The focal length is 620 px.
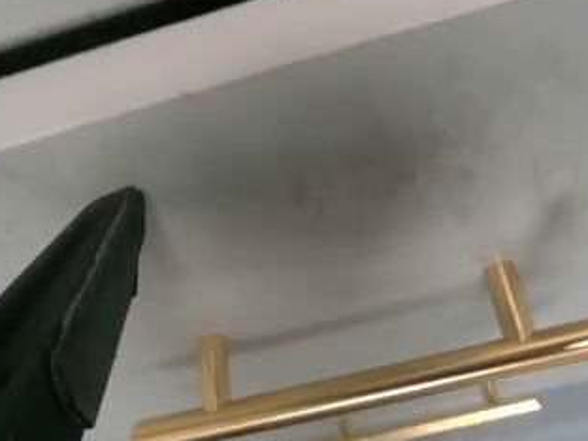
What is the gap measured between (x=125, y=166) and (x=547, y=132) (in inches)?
3.82

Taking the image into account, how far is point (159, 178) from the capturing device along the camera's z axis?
13.8 centimetres

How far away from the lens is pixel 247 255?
0.568 ft

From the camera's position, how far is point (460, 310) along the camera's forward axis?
0.22m

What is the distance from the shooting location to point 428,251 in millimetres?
184

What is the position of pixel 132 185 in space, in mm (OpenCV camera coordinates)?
(-35, -8, 138)

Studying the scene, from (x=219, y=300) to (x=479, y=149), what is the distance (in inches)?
3.62

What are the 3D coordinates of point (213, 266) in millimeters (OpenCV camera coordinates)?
(-22, 13, 177)

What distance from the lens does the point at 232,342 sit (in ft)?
0.71

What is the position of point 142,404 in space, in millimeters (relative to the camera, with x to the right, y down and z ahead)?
(-62, 76, 259)

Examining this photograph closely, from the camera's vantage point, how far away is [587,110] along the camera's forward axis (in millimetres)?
140

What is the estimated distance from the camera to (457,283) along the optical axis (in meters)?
0.20

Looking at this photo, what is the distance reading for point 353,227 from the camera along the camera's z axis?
0.17m

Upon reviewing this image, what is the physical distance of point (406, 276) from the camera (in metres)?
0.19
